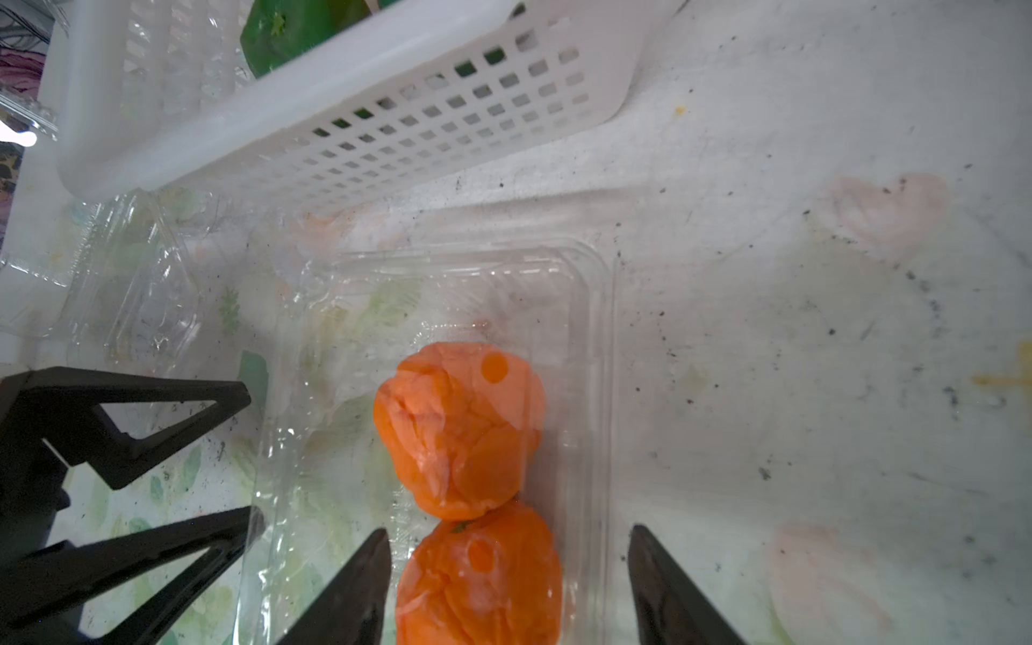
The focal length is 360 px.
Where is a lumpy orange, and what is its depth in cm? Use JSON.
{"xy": [460, 404], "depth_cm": 13.9}
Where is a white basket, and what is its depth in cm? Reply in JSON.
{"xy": [371, 117], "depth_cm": 13.5}
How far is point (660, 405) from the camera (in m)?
0.15
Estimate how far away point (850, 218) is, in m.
0.14
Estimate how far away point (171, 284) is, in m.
0.29
